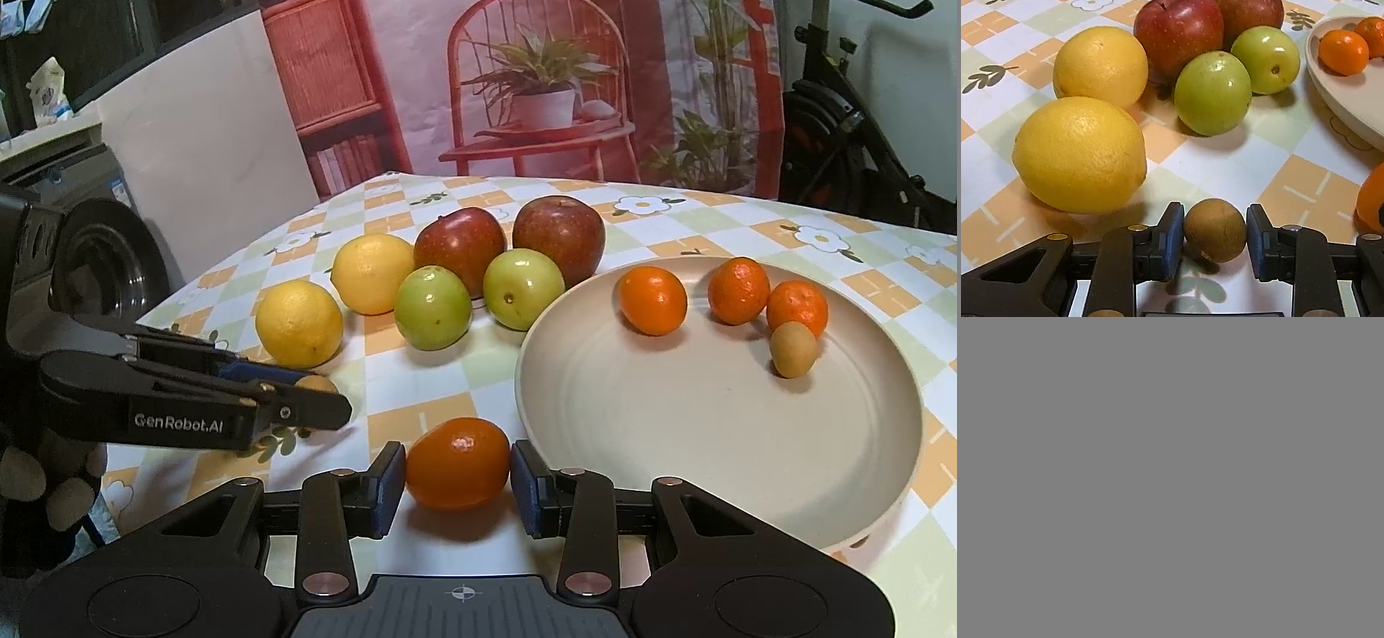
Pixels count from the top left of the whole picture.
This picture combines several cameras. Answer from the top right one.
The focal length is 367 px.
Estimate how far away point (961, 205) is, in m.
0.163
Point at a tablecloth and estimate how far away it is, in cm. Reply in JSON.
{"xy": [977, 69], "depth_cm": 25.0}
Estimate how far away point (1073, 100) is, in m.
0.158
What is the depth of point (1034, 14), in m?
0.326
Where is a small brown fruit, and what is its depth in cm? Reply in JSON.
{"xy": [1215, 236], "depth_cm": 14.5}
